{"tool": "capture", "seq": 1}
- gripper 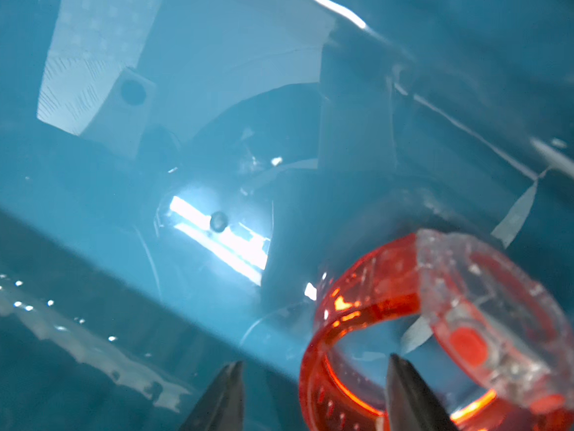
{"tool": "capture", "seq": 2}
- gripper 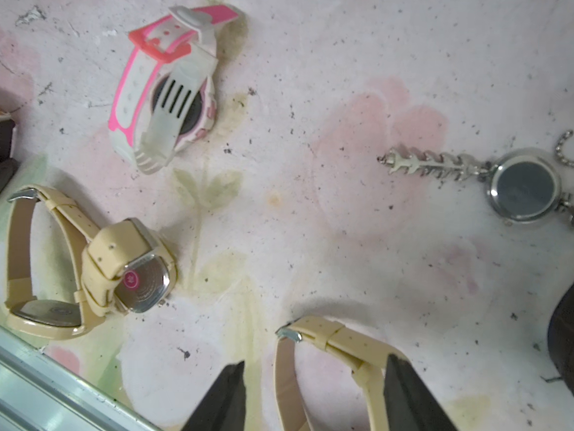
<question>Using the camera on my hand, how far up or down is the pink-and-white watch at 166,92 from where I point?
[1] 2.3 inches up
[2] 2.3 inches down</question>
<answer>[1]</answer>
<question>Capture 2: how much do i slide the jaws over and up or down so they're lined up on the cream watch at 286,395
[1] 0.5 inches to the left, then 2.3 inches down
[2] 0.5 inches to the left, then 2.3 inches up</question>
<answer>[1]</answer>
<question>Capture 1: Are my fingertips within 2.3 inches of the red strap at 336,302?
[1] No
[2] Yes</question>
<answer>[2]</answer>
